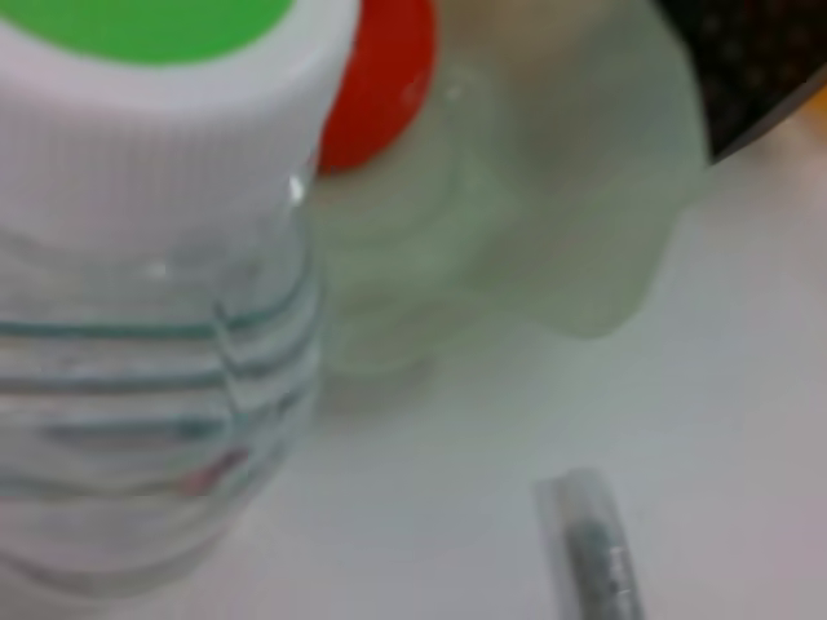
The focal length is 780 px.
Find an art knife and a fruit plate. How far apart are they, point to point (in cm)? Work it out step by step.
Art knife: at (595, 557), depth ~ 24.4 cm
Fruit plate: at (567, 194), depth ~ 26.9 cm
Gap in the image plane ~ 11.6 cm
Depth gap = 26.9 - 24.4 = 2.5 cm
Total distance = sqrt(gap in the image plane**2 + depth gap**2) = sqrt(11.6**2 + 2.5**2) = 11.9 cm
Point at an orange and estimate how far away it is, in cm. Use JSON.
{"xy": [383, 89], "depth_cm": 24.0}
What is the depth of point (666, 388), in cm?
28.2
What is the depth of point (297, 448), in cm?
22.7
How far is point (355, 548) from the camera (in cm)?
22.1
